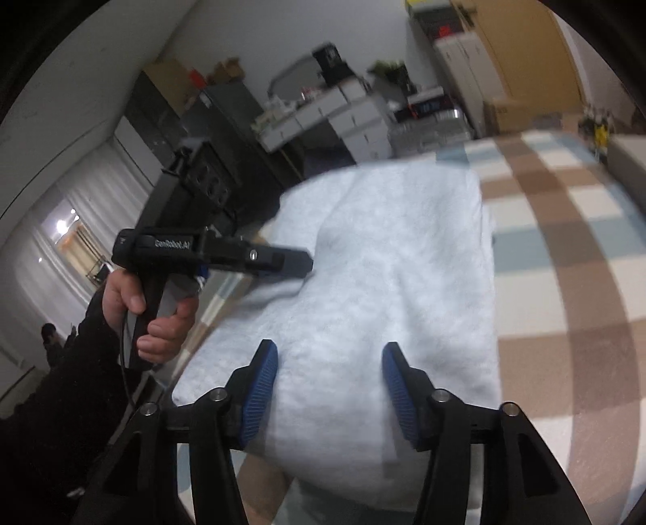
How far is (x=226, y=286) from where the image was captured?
17.50 inches

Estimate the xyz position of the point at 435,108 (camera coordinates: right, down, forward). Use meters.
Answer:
(0.544, -0.858, 0.972)

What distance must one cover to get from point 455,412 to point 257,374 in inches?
2.97

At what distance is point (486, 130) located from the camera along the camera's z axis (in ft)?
3.307

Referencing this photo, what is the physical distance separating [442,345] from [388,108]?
5.773 ft

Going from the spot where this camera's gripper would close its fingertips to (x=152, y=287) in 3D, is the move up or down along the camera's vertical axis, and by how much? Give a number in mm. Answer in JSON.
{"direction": "up", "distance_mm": 29}

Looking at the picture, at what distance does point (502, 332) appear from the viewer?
15.6 centimetres

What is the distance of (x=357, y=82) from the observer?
1218mm

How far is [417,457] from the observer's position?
0.296 feet

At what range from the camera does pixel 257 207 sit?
2.394 m

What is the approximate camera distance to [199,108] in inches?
65.54

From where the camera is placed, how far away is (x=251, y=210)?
2468mm

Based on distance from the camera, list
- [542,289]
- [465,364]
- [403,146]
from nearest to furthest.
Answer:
[465,364] → [542,289] → [403,146]

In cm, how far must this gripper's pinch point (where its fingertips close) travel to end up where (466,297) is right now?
8.4

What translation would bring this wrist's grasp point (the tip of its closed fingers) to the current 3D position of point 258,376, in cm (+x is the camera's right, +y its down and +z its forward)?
(-2.9, 0.3, -3.7)

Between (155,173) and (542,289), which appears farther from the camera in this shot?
(155,173)

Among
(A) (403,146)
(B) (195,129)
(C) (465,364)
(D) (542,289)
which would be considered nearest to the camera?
(C) (465,364)

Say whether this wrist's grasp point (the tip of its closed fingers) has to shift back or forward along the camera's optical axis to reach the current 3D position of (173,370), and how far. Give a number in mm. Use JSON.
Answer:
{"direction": "forward", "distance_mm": 202}

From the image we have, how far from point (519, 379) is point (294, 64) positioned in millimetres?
2276

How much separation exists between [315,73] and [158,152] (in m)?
2.058

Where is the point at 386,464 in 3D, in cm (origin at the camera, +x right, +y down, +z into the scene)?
(2.7, 8.8, 9.2)

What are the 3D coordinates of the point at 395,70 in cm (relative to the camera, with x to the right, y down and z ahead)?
(43.6, -135.9, 118.0)

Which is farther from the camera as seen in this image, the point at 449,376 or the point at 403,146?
the point at 403,146

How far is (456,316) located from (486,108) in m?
1.400

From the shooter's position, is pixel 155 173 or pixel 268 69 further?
pixel 155 173

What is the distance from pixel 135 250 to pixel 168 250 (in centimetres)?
2.6

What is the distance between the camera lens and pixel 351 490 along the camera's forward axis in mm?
96
